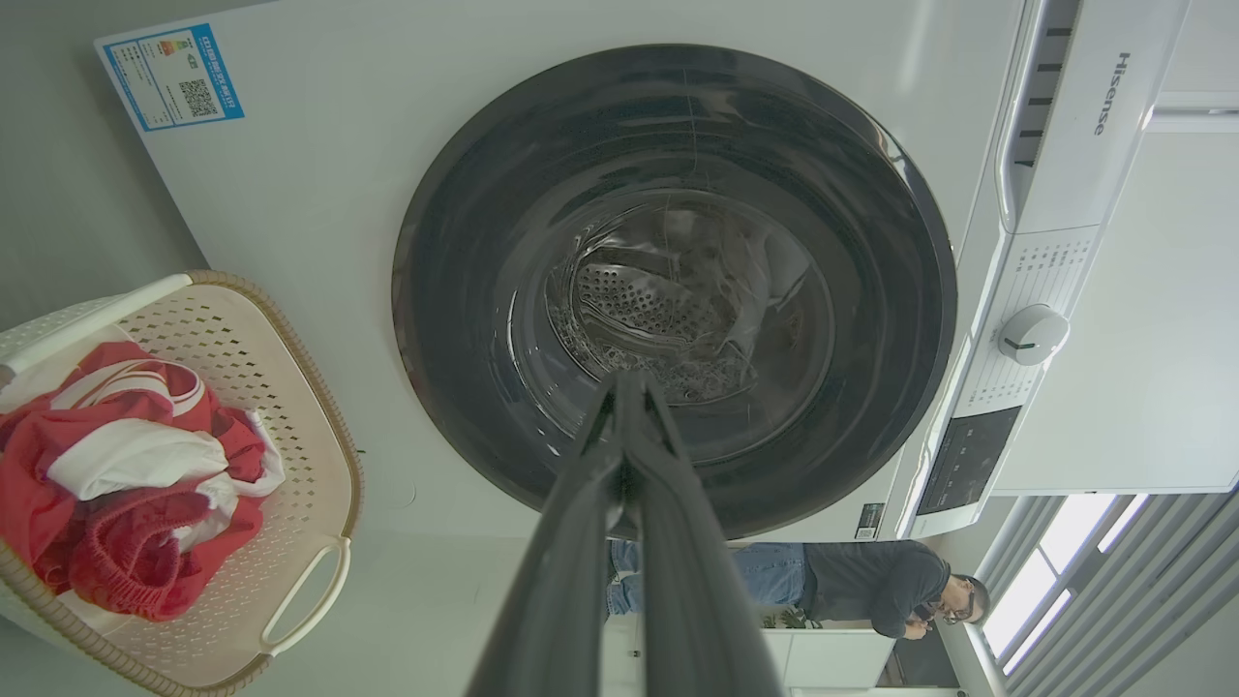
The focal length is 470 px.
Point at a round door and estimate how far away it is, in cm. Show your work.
Position in the image: (484, 242)
Endpoints: (397, 246), (954, 324)
Apparent size = √((954 - 397)² + (324 - 246)²) = 562 px
True size ≈ 44.5 cm
Depth = focal length × true size / apparent size = 470 × 44.5 / 562 = 37.2 cm
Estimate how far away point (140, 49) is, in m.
0.342
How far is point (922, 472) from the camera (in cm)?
52.8
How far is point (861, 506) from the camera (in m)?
0.541
